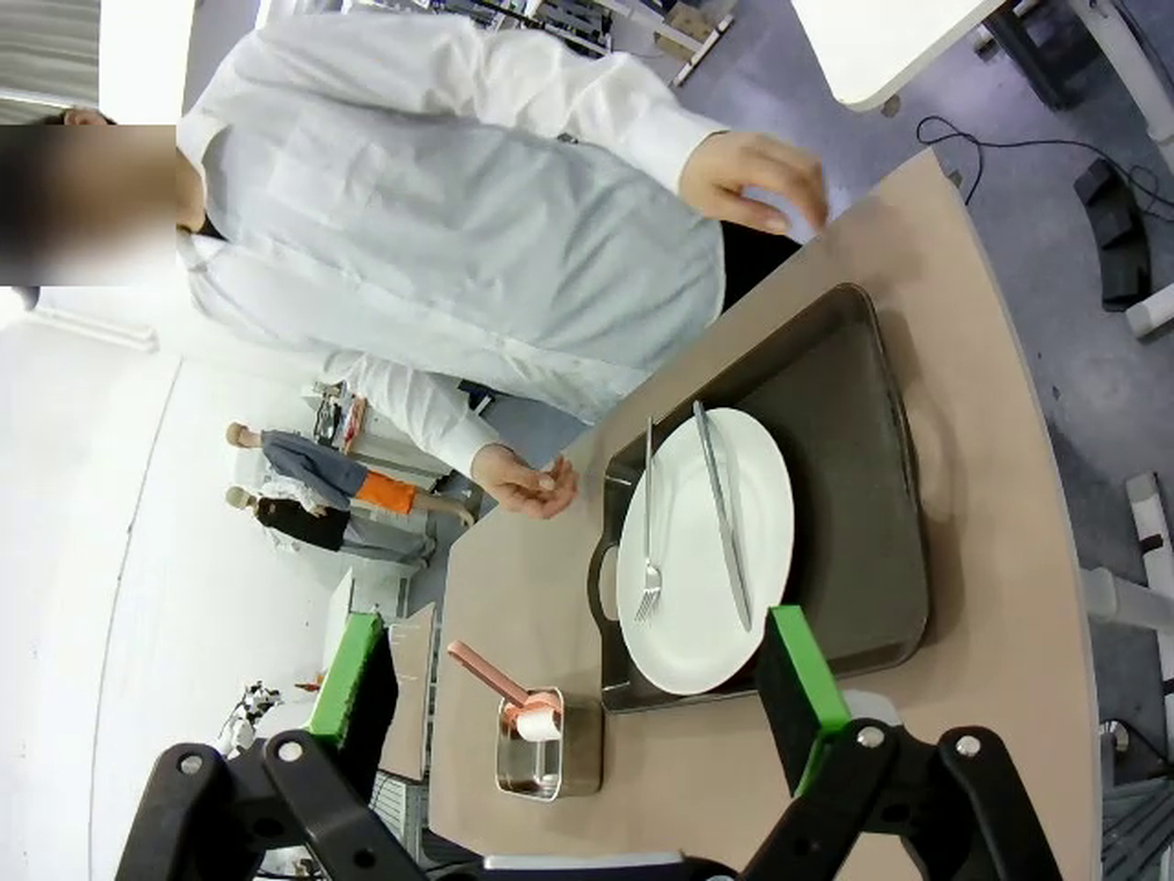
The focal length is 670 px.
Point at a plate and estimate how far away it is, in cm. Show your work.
Position in the image: (694, 643)
Edge pixels: (677, 694), (733, 410)
Span in pixels = √((733 - 677)² + (694 - 410)²) = 289 px
Real span ≈ 25.4 cm
Depth = focal length × real span / span in pixels = 670 × 25.4 / 289 = 58.9 cm
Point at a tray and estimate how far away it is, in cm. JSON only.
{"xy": [817, 384], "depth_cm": 52.1}
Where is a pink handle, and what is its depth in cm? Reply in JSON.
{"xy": [516, 696], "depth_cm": 72.5}
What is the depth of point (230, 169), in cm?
57.5
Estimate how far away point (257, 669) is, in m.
4.470
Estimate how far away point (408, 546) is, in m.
5.840
